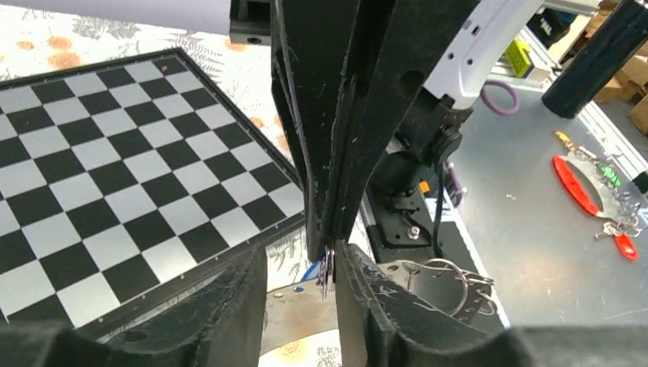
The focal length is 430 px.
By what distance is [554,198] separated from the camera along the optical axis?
635mm

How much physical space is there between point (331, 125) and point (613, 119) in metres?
3.306

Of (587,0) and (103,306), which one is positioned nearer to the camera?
(103,306)

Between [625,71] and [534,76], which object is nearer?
[534,76]

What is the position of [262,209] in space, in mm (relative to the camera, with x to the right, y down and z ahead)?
(-64, 26, 440)

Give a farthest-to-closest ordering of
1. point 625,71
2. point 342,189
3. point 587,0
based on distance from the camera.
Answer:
point 625,71 > point 587,0 > point 342,189

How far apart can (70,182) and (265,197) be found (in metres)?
0.186

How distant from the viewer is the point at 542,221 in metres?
0.590

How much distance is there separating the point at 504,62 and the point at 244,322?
91.6 centimetres

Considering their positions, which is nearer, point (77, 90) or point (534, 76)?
point (77, 90)

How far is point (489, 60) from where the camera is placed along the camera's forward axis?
0.400 m

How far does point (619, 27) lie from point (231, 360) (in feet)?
2.733

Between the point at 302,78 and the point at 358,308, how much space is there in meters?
0.063

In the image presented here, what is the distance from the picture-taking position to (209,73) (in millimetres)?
595

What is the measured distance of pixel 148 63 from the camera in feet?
1.779

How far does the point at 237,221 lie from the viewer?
1.385ft

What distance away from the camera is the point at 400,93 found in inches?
4.95

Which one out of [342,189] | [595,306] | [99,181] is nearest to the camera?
[342,189]

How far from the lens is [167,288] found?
1.167 feet

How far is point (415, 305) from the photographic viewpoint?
0.294ft

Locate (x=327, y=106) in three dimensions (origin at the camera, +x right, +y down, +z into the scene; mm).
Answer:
(1, -22, 127)

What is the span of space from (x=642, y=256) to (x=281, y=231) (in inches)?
20.21

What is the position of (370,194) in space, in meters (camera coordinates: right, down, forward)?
(0.055, 0.013, 0.518)
